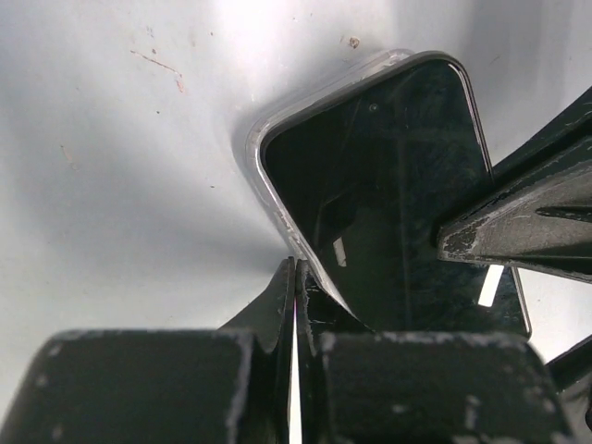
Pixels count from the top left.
what is distance of the spot at (144,141) to the camera
Answer: 115 mm
what is distance of the spot at (252,206) to the camera
Answer: 137 mm
what is distance of the spot at (38,267) to the camera
Answer: 115 mm
what is distance of the spot at (576,363) to the camera
Answer: 298 mm
what is distance of the spot at (128,281) to the camera
Answer: 127 mm
what is distance of the spot at (55,58) to the camera
Answer: 100 mm
How far off is the spot at (521,101) from whoever took this picture?
Answer: 176 mm
Work out how far the spot at (55,58) is from the spot at (128,281).
Answer: 72 mm
